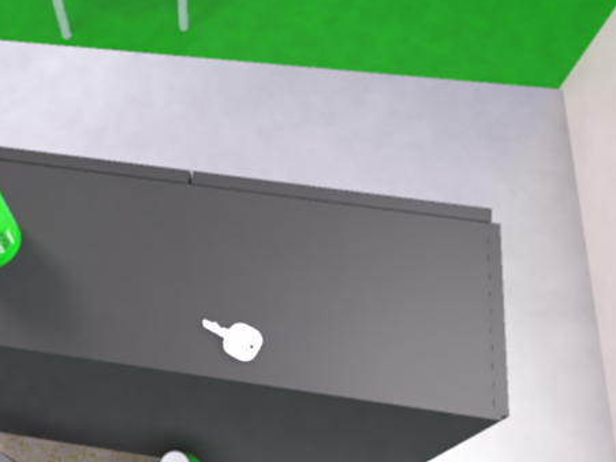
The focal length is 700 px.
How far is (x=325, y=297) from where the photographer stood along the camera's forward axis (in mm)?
565

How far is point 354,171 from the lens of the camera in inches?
45.81

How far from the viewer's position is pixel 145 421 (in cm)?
71.1

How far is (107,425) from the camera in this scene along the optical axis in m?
0.760

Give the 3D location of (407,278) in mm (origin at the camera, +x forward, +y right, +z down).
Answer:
(581, 79, 38)

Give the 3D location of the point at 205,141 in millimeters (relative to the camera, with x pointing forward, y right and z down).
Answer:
(1157, -172, -150)

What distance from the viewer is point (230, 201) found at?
593 mm

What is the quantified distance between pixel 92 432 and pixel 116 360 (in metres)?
0.344

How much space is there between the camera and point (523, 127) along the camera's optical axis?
1241 mm

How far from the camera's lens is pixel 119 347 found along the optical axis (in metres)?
0.525

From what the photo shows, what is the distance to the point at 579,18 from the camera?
2414 mm

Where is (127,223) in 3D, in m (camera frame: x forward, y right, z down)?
(0.572, -0.151, -0.006)

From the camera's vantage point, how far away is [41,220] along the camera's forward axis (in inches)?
22.19

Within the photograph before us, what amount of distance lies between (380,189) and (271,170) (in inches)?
7.03

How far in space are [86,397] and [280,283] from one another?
23.1 cm
